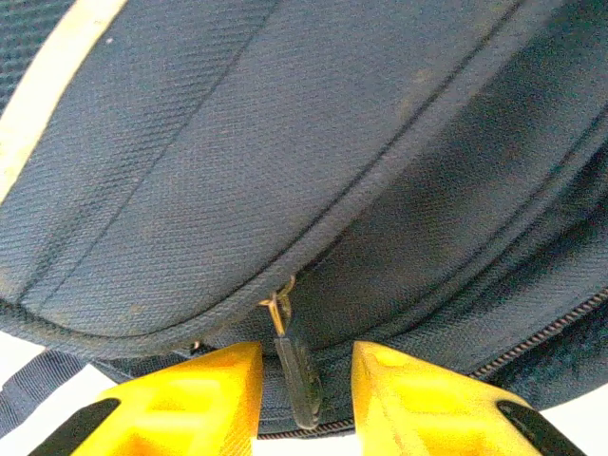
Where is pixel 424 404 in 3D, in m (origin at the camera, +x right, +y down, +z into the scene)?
(0.024, 0.035, 0.073)

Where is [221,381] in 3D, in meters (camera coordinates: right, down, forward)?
(-0.015, 0.030, 0.071)

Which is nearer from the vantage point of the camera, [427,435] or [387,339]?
[427,435]

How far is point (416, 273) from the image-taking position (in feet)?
0.378

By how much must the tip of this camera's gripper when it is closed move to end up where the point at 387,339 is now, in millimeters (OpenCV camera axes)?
(26, 2, 23)

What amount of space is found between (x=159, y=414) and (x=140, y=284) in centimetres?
2.3

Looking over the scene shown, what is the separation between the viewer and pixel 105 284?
0.226 feet

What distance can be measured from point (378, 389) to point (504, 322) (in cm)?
6.1

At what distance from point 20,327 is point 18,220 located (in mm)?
22

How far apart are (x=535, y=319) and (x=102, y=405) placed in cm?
11.0

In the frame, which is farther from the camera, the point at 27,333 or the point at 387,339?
the point at 387,339

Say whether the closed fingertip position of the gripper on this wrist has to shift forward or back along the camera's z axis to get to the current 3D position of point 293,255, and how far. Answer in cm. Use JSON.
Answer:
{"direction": "back", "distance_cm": 2.2}

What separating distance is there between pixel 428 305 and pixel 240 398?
69 millimetres

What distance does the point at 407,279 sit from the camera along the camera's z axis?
4.55 inches

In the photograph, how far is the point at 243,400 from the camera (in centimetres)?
7.1

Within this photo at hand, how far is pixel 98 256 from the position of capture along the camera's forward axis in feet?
0.222

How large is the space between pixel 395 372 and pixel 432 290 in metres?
0.047

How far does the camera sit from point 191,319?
0.242 ft

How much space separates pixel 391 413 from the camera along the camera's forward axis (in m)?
0.060

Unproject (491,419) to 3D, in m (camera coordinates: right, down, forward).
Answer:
(0.030, 0.031, 0.059)

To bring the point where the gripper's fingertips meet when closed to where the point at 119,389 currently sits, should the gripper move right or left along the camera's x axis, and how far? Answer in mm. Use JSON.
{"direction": "left", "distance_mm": 35}

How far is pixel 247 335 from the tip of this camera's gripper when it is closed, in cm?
2.1

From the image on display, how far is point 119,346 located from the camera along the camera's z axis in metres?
0.074

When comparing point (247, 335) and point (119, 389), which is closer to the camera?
point (119, 389)

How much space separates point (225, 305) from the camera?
0.240 feet
